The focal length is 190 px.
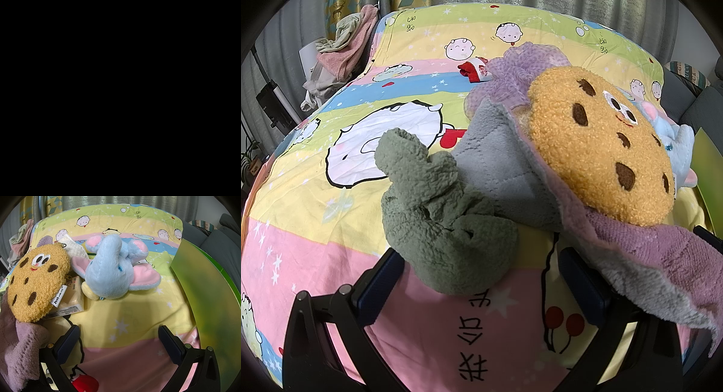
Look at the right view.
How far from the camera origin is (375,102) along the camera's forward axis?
23.2 cm

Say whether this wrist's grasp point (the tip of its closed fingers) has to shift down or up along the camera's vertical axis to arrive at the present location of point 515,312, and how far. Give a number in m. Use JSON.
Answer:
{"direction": "down", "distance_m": 0.025}

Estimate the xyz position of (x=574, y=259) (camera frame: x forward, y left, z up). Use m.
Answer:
(0.085, -0.048, -0.032)

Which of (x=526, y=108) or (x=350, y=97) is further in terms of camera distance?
(x=350, y=97)

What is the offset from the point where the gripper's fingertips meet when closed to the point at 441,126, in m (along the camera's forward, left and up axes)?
(0.054, 0.043, 0.111)

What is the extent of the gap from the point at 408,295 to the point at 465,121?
0.572 feet

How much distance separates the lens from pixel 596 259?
68mm

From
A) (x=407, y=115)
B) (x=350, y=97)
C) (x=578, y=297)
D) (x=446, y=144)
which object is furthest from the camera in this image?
(x=350, y=97)

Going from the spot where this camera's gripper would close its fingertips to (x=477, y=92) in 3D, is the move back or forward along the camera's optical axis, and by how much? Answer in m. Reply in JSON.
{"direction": "forward", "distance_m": 0.036}

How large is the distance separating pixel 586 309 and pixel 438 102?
25.9 cm

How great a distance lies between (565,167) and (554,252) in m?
0.055

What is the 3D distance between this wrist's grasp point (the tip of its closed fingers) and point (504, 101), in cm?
11.2

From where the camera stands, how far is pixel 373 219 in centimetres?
11.7

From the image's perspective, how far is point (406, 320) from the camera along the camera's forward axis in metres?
0.078

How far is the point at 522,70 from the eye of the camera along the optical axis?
13.2 cm

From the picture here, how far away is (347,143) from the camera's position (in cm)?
17.2

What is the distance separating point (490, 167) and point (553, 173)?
0.119 feet

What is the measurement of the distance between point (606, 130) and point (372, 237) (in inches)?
6.27

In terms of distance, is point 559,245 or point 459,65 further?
point 459,65

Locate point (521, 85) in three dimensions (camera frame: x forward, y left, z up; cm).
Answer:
(12.9, -3.2, 9.1)

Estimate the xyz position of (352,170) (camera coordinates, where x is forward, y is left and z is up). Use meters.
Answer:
(0.147, 0.128, 0.027)

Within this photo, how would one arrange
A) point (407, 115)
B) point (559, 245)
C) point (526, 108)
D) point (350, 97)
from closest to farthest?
point (559, 245) < point (526, 108) < point (407, 115) < point (350, 97)

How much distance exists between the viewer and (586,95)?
82 mm

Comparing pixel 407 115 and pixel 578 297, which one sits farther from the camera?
pixel 407 115

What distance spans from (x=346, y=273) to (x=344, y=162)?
0.401 feet

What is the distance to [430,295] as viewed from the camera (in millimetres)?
90

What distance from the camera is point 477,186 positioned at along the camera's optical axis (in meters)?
0.100
